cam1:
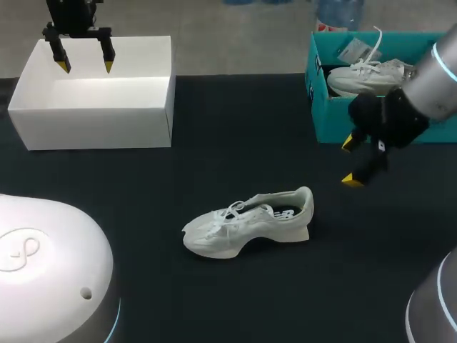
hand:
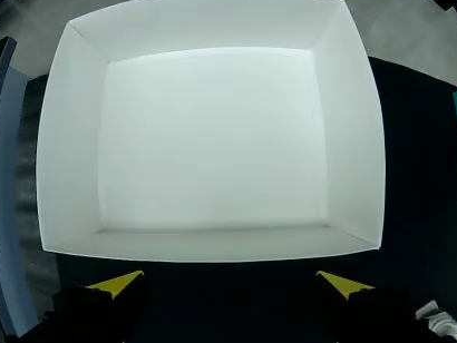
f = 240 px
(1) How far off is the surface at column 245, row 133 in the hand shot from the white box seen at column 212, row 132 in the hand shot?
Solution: The actual distance between the white box seen at column 212, row 132 in the hand shot and the surface at column 245, row 133 in the hand shot is close to 5.0 centimeters.
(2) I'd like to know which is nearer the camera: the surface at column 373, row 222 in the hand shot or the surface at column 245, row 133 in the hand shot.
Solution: Between the surface at column 245, row 133 in the hand shot and the surface at column 373, row 222 in the hand shot, the nearer to the camera turns out to be the surface at column 373, row 222 in the hand shot.
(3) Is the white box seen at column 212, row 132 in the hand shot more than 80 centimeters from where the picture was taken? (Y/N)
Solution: N
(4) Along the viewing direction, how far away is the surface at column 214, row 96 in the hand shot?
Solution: By my estimate, the surface at column 214, row 96 in the hand shot is 35.4 centimeters from the camera.
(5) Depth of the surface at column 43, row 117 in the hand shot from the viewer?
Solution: Relative to the camera, the surface at column 43, row 117 in the hand shot sits at a depth of 21.1 centimeters.
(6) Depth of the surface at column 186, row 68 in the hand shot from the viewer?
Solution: The surface at column 186, row 68 in the hand shot is at a depth of 35.7 centimeters.
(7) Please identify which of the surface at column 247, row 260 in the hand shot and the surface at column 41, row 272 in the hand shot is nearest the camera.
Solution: Of the two, the surface at column 247, row 260 in the hand shot and the surface at column 41, row 272 in the hand shot, the one nearest the camera is the surface at column 247, row 260 in the hand shot.
